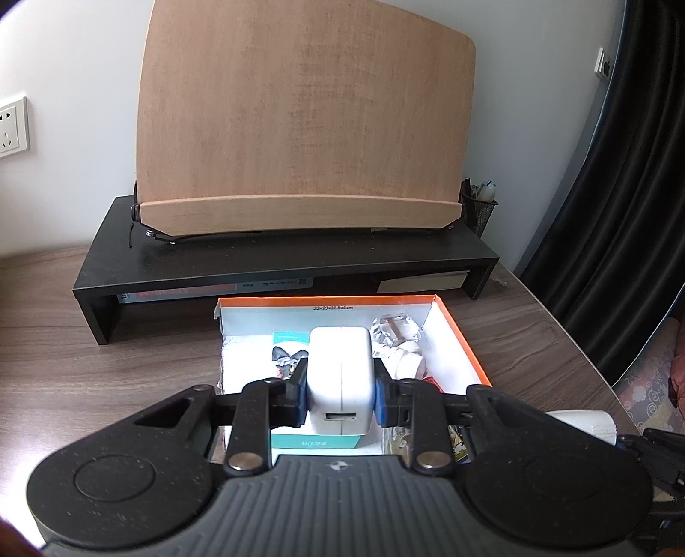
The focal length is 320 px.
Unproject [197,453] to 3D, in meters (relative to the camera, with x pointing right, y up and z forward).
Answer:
(-0.032, -0.035, 0.059)

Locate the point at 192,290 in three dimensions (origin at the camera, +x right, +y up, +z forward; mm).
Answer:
(-165, 2, 328)

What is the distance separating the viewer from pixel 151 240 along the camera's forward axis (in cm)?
28.5

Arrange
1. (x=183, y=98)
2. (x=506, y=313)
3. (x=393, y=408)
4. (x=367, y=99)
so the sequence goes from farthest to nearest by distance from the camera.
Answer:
(x=506, y=313), (x=367, y=99), (x=183, y=98), (x=393, y=408)

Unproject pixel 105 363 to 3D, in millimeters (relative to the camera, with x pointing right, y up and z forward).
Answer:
(-234, -71, 249)

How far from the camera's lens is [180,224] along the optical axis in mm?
279

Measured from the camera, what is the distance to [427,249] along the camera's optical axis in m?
0.366

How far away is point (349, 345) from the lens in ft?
0.445

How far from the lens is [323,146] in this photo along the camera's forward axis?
31.2 cm

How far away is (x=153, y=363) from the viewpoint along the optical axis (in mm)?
265

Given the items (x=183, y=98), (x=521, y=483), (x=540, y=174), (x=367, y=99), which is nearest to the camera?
(x=521, y=483)

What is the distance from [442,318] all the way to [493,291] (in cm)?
19.4

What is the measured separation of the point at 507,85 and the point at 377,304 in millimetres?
504

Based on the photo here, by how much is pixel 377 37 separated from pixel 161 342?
403 millimetres

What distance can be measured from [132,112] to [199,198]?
199 mm

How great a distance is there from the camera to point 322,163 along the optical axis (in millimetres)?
321

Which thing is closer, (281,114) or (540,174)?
(281,114)

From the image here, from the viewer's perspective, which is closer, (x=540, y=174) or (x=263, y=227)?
(x=263, y=227)

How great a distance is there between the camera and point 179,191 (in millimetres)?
276

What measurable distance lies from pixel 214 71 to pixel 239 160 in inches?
3.87

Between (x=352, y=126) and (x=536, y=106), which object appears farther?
(x=536, y=106)

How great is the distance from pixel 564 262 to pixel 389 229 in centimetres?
64.1

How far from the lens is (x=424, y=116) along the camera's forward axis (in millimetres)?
334
